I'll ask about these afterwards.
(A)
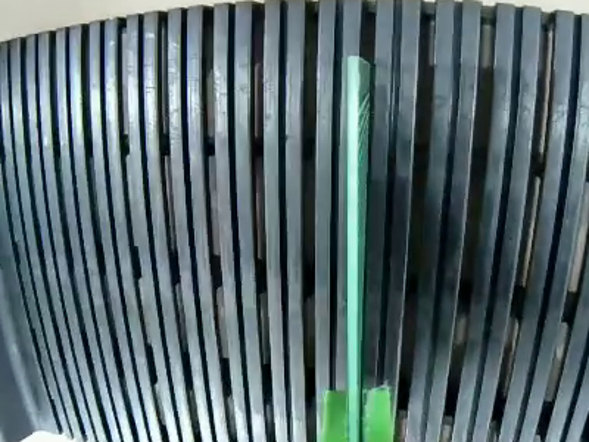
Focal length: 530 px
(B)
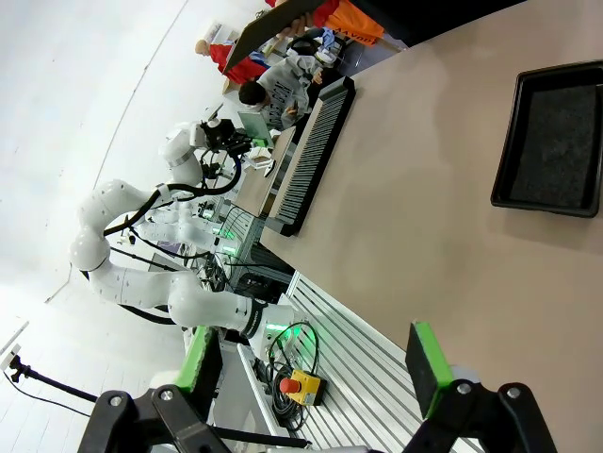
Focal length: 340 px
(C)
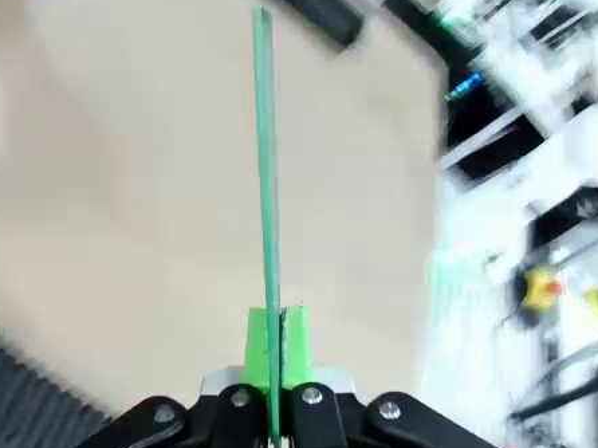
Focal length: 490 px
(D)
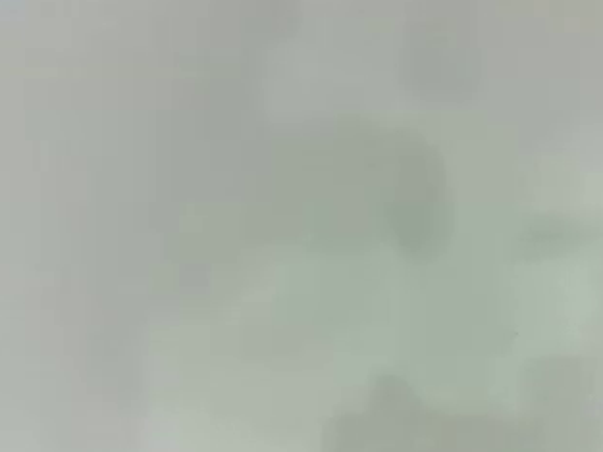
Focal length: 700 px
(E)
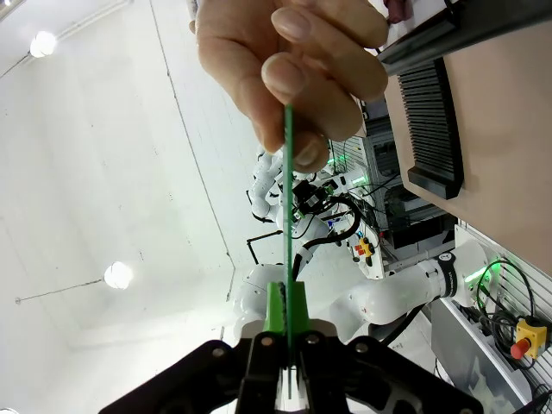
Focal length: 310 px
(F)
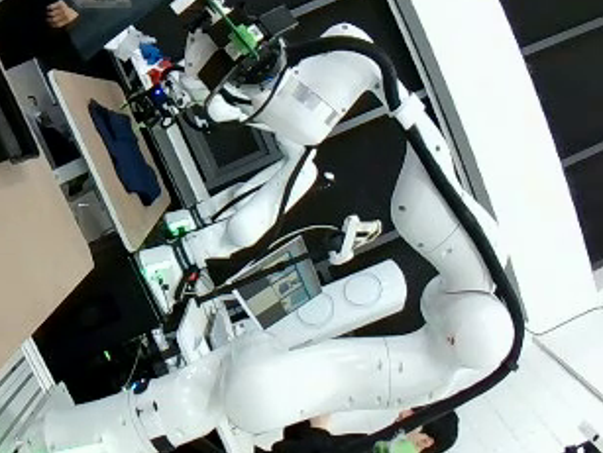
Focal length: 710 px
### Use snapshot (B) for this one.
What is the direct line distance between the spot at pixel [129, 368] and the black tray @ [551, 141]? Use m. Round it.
4.38 m.

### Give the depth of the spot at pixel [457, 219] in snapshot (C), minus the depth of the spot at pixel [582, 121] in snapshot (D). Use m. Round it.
0.65 m.

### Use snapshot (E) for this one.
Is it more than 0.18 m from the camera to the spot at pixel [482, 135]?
Yes.

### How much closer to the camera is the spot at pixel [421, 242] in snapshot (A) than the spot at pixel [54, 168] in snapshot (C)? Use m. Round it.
0.19 m.

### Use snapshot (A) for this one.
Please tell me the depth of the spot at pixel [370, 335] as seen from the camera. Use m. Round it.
0.16 m.

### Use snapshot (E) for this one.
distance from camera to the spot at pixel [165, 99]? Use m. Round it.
4.59 m.

